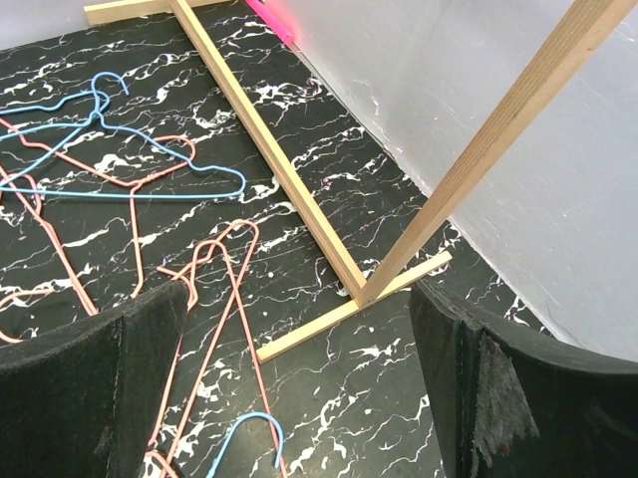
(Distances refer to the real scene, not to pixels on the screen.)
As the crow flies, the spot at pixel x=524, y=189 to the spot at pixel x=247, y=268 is 13.3 in.
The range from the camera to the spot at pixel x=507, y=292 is 20.4 in.
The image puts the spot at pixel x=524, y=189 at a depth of 17.8 in.
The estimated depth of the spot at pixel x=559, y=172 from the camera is 16.2 in.
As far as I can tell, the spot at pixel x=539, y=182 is 17.1 in from the camera.
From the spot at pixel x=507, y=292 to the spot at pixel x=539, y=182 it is 6.2 in.
